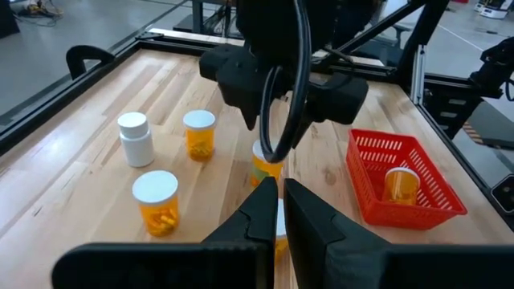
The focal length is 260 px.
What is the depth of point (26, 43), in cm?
273.3
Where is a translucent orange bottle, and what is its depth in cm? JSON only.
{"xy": [156, 185], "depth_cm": 26.8}
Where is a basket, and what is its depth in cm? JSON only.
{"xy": [381, 151], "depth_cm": 42.2}
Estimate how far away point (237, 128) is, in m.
0.476
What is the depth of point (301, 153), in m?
0.440
